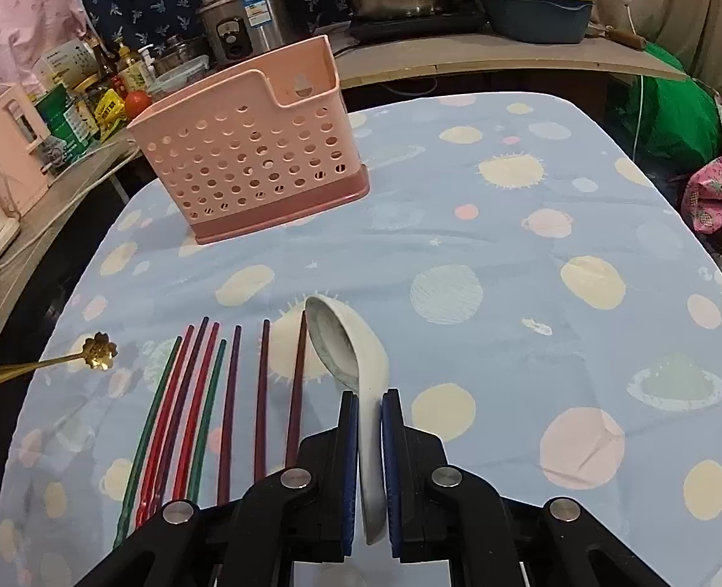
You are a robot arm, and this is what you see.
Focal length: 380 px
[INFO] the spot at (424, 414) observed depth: 198 mm
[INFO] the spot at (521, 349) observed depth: 206 mm
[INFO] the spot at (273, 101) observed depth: 263 mm
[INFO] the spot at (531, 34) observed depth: 524 mm
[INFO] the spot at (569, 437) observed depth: 166 mm
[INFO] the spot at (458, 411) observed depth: 193 mm
